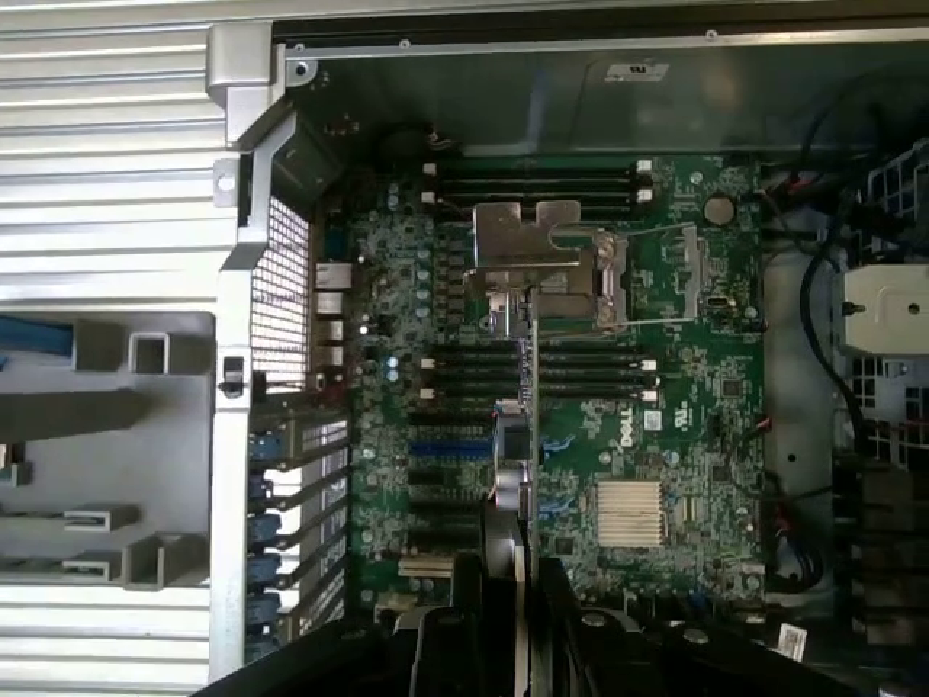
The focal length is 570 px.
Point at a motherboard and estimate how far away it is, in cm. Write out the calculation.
Location: (646, 475)
Endpoints: (347, 388), (762, 375)
Span in the image = √((762 − 347)² + (388 − 375)²) = 415 px
Physical span ≈ 28.9 cm
Depth = focal length × physical span ÷ span in the image = 570 × 28.9 ÷ 415 = 39.7 cm
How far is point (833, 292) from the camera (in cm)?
37.4
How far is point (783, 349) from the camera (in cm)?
39.2
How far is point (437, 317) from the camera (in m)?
0.407
